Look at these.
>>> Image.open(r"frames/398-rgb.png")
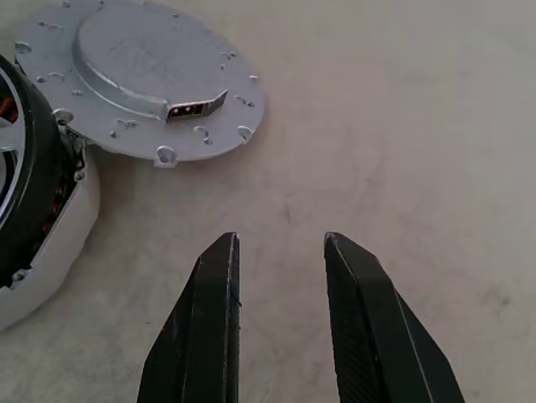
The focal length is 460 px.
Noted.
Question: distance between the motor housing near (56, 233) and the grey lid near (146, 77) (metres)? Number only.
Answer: 0.060

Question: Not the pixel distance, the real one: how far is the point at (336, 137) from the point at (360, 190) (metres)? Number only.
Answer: 0.025

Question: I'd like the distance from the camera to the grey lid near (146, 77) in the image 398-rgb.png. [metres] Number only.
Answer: 0.152

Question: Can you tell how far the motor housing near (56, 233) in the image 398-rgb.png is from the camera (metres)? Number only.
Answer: 0.125

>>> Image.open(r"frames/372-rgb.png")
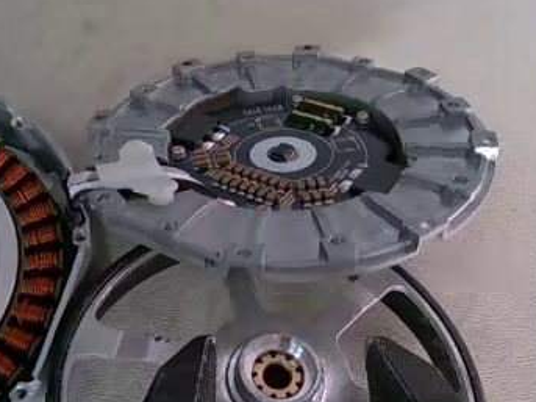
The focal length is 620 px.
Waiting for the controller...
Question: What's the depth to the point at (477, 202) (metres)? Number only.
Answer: 0.128

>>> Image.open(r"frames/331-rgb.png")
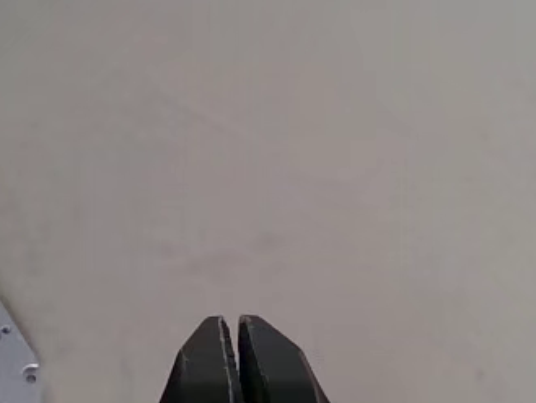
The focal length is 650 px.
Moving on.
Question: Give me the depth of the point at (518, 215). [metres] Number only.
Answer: 0.286

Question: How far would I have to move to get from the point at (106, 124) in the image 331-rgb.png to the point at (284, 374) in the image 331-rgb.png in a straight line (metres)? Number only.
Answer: 0.193

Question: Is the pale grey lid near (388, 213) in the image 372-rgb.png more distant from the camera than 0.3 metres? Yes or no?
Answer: No

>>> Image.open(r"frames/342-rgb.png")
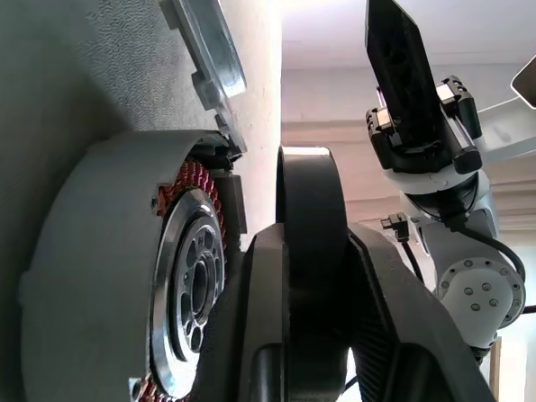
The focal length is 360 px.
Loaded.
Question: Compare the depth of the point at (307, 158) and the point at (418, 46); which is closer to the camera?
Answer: point at (307, 158)

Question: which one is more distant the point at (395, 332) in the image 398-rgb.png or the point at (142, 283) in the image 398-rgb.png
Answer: point at (142, 283) in the image 398-rgb.png

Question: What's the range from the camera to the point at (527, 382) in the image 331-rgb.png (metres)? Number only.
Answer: 0.240

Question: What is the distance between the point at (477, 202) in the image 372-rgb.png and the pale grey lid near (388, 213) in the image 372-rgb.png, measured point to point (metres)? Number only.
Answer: 0.019

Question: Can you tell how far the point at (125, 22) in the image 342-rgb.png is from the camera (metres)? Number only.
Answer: 0.129

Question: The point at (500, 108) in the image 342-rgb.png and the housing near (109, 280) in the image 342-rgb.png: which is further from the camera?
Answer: point at (500, 108) in the image 342-rgb.png

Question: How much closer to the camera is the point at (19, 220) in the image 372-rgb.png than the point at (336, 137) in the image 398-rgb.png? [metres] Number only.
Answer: 0.055

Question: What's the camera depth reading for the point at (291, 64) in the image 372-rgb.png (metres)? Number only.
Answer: 0.162

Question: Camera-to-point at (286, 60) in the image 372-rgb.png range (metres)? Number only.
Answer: 0.163

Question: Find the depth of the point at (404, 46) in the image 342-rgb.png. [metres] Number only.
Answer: 0.176

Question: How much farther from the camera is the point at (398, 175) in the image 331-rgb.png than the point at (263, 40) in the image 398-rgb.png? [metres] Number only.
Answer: 0.062

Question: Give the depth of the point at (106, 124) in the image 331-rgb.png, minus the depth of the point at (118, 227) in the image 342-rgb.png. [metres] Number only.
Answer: 0.166

